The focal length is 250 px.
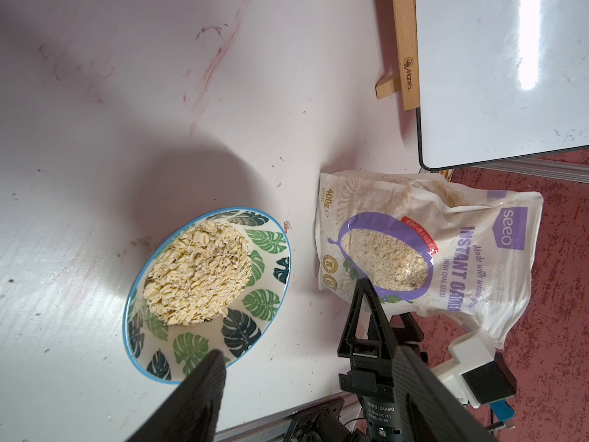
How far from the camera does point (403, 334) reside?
28.2 cm

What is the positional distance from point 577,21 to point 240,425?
566 mm

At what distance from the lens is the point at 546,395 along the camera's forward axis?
526 millimetres

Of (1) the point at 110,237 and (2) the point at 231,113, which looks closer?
(1) the point at 110,237

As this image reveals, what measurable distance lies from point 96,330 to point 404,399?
197mm

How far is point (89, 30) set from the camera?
0.448ft

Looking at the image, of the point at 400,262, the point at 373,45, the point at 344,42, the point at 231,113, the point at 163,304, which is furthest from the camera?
the point at 373,45

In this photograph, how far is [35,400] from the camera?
16.5cm

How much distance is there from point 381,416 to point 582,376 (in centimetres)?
60.7

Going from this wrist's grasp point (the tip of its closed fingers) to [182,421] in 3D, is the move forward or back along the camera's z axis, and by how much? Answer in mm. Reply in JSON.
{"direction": "back", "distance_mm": 28}

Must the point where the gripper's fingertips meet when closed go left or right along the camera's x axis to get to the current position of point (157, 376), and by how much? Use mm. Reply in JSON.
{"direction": "left", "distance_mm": 90}

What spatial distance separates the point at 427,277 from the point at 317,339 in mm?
240

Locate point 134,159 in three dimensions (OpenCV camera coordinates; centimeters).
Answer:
(-10.2, -3.7, 16.6)

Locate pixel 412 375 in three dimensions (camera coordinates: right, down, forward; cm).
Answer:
(3.8, 4.6, 7.7)

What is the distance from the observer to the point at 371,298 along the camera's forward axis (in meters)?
0.274

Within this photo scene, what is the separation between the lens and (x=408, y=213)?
0.772 feet

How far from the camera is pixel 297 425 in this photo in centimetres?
42.1

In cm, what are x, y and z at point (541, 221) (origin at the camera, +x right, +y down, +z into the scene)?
(67.5, 0.0, 63.3)

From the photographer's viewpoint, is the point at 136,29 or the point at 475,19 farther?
the point at 475,19

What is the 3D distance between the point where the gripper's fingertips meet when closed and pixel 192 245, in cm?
11.8

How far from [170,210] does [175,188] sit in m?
0.017

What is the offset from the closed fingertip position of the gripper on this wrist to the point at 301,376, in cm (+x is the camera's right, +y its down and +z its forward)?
(0.6, 18.8, 31.1)

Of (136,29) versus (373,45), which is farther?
(373,45)

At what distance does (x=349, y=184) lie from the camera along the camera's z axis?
27.5 cm

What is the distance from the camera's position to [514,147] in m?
0.341

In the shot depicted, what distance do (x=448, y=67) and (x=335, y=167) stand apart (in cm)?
17.4

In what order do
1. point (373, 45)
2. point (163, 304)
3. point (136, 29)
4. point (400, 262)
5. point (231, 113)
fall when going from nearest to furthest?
1. point (136, 29)
2. point (163, 304)
3. point (231, 113)
4. point (400, 262)
5. point (373, 45)
